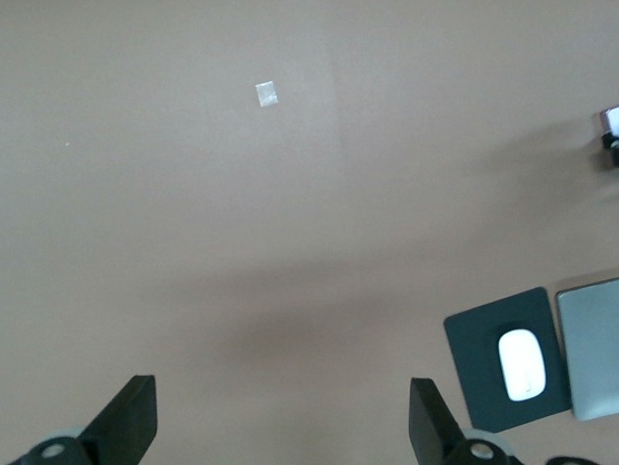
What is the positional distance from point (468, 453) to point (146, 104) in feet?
1.927

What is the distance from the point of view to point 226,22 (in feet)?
1.853

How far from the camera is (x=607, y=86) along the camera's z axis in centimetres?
59.3

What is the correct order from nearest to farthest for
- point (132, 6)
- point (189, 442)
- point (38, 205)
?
point (132, 6) → point (38, 205) → point (189, 442)

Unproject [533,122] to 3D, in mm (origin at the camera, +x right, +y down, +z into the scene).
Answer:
(316, -154, 598)

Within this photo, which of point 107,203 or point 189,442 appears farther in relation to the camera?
point 189,442

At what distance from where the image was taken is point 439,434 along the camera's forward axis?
11.5 centimetres

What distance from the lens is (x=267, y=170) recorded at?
598 millimetres

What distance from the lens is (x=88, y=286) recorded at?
61.5 centimetres

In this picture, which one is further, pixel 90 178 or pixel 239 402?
pixel 239 402

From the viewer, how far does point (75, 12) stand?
55.6cm

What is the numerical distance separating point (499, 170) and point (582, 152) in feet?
0.404

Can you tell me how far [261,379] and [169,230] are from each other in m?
0.257

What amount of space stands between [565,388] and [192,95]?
2.297ft

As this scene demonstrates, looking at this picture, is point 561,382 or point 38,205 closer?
point 38,205

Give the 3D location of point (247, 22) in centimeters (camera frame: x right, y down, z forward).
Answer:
(-8.3, -27.9, 56.5)

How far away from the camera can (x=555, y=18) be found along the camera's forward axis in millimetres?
576

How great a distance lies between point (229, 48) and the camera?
0.570m

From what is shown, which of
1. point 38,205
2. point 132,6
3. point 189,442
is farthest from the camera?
point 189,442

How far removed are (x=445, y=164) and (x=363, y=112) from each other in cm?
13.5

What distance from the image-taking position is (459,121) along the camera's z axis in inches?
23.41

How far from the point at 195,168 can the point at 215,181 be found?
0.108 feet

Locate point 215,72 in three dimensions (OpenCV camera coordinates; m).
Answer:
(-0.127, -0.215, 0.575)
